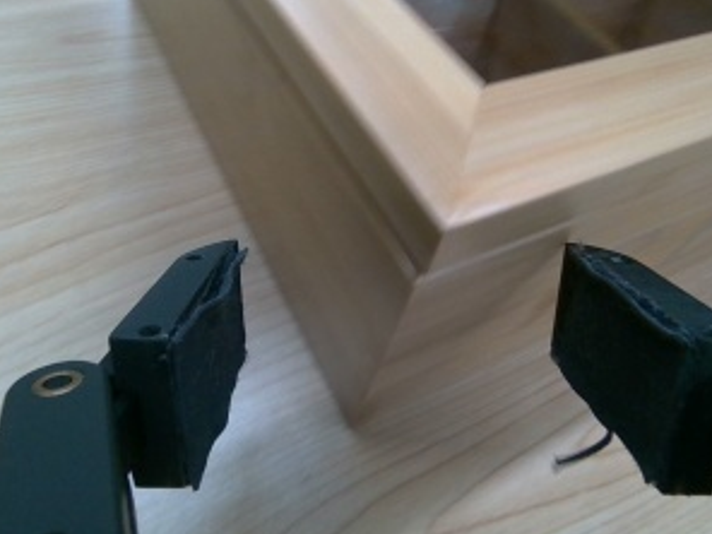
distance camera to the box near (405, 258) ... 9 centimetres
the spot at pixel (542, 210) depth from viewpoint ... 9 centimetres
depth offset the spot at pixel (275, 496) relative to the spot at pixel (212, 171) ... -6 centimetres
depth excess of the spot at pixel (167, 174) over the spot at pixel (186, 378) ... 11 centimetres
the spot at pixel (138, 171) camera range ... 18 centimetres
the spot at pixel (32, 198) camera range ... 17 centimetres
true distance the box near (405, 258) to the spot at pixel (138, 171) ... 13 centimetres
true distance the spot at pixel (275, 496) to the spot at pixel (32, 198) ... 12 centimetres
